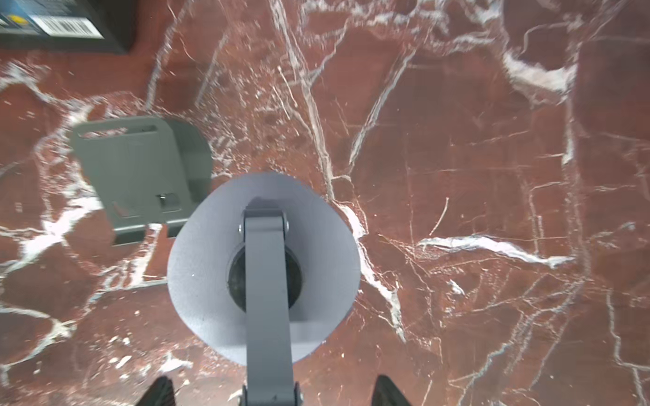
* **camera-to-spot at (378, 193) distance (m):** 0.278
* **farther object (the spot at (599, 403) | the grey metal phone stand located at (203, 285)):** spot at (599, 403)
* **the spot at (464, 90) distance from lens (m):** 0.305
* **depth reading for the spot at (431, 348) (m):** 0.269
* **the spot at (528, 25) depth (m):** 0.326
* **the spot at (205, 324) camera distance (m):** 0.136
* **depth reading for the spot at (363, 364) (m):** 0.256
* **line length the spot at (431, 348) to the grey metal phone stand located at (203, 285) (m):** 0.207
